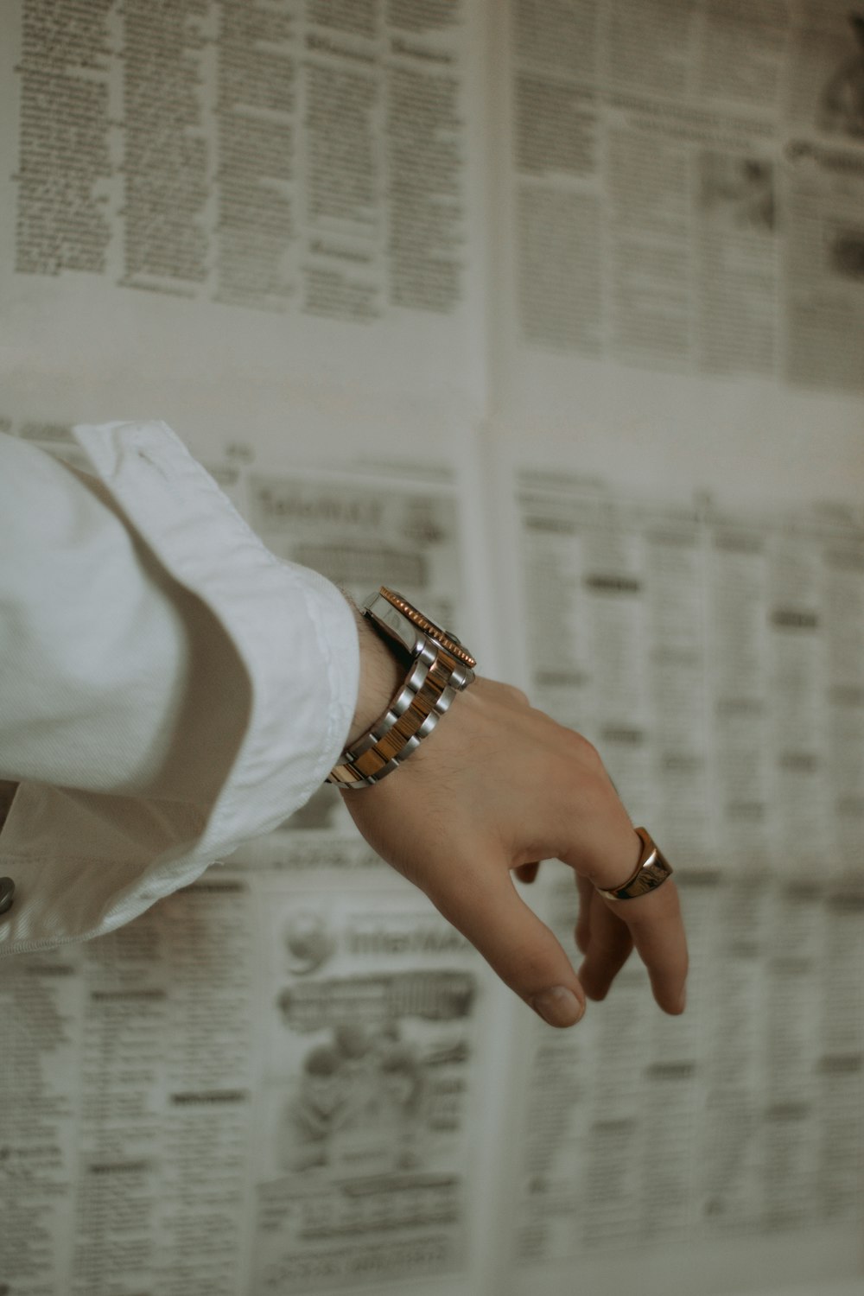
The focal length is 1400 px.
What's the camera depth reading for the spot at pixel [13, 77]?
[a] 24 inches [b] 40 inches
[a] 24 inches
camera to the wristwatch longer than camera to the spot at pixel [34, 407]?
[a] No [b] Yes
[a] No
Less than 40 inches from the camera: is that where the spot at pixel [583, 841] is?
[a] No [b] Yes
[b] Yes
